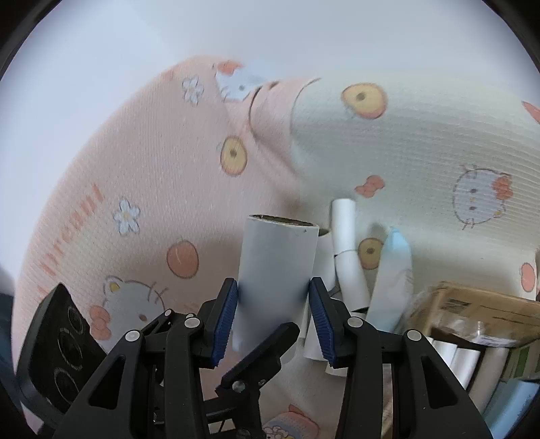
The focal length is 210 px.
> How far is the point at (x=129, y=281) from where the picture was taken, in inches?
approx. 10.3in
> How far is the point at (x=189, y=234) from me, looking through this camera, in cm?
approx. 32.7cm
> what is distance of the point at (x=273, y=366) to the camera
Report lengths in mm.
approx. 97mm
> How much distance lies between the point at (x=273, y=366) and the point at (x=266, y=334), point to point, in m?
approx. 0.022m
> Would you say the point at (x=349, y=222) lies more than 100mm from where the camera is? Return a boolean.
true
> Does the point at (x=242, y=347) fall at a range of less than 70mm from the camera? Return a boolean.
false
